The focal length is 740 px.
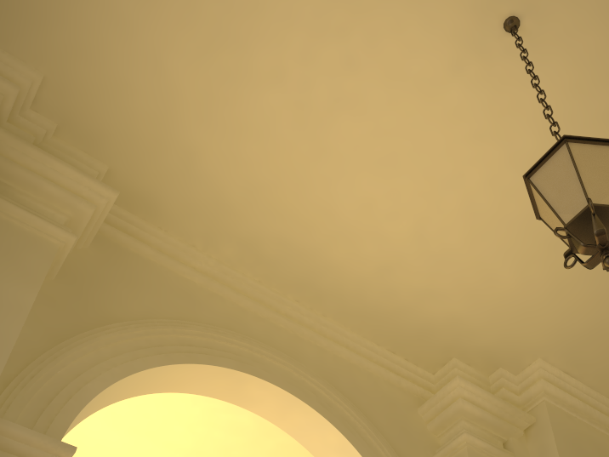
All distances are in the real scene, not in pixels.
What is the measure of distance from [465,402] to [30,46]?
14.1 feet

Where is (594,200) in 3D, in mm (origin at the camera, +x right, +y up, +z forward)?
(1216, 118, 3144)

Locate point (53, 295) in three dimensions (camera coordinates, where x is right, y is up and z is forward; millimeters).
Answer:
(-1704, -461, 5139)

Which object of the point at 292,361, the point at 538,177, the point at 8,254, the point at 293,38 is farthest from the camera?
the point at 292,361

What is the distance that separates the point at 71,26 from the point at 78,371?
7.35 feet

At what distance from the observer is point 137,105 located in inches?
217

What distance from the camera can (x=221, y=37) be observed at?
5.21m

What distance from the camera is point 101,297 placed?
538cm

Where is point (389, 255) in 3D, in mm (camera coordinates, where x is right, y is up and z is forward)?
(694, -223, 6148)

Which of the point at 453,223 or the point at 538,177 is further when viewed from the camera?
the point at 453,223

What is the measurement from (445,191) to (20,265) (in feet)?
10.0

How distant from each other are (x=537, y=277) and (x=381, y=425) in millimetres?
1809

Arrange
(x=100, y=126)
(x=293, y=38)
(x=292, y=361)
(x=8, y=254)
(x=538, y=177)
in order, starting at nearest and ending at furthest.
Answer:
1. (x=538, y=177)
2. (x=8, y=254)
3. (x=293, y=38)
4. (x=100, y=126)
5. (x=292, y=361)

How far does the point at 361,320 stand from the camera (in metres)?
6.56

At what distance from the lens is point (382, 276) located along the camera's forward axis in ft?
20.6

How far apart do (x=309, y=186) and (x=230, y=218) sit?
69 cm

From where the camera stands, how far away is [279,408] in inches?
227

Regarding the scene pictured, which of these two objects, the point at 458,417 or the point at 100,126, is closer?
the point at 100,126

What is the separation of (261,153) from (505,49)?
1.84m

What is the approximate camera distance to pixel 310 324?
6466 mm

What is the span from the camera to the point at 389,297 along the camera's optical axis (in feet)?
21.0

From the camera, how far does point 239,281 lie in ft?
20.6

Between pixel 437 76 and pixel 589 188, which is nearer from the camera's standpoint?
pixel 589 188
